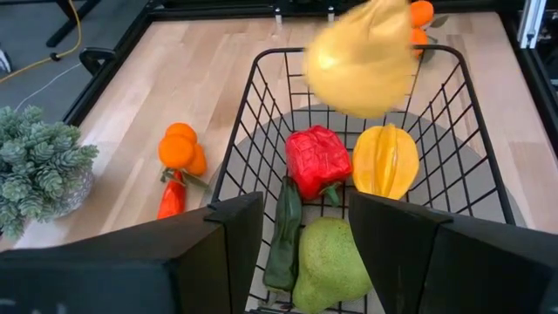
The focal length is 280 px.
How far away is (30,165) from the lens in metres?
0.309

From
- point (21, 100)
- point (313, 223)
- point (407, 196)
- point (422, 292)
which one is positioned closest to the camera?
point (422, 292)

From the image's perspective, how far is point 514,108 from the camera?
1.294ft

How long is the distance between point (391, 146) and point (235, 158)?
21.3cm

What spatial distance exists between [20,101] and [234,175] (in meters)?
2.695

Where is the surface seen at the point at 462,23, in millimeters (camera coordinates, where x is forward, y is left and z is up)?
(514, -334, 251)

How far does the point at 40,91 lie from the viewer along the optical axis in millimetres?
2224

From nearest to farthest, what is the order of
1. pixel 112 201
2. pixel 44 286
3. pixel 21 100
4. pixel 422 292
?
pixel 44 286 → pixel 422 292 → pixel 112 201 → pixel 21 100

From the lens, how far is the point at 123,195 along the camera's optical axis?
40.2 centimetres

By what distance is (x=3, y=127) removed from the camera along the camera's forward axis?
12.65 inches

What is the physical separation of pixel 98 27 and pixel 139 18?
268.3 cm

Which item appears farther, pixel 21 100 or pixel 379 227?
pixel 21 100

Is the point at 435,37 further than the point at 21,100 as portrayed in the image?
No

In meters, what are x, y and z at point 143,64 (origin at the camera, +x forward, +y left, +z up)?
(0.586, 0.288, 0.200)

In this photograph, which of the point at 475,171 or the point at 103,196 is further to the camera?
the point at 103,196

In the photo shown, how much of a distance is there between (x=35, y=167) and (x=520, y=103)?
2.071 ft

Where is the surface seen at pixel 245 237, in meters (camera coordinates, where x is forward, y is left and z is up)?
(0.079, 0.010, -0.022)

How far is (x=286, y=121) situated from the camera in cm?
43.7

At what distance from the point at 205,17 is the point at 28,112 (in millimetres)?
431

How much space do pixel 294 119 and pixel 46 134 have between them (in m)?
0.319

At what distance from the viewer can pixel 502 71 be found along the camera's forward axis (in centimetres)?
43.6

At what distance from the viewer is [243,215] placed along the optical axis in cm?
7.7

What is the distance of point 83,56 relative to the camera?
0.584 m
